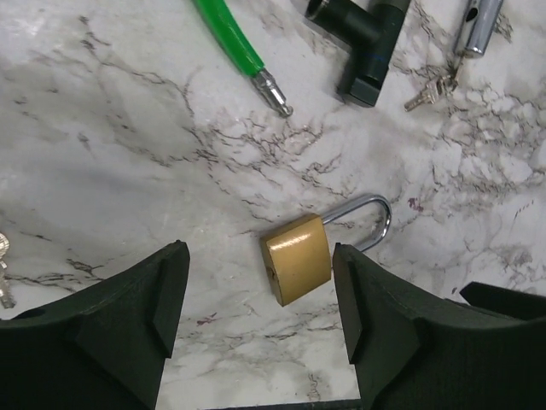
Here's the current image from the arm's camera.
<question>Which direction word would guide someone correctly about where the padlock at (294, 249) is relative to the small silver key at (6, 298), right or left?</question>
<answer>Right</answer>
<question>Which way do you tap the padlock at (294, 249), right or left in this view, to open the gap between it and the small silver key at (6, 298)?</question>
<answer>Right</answer>
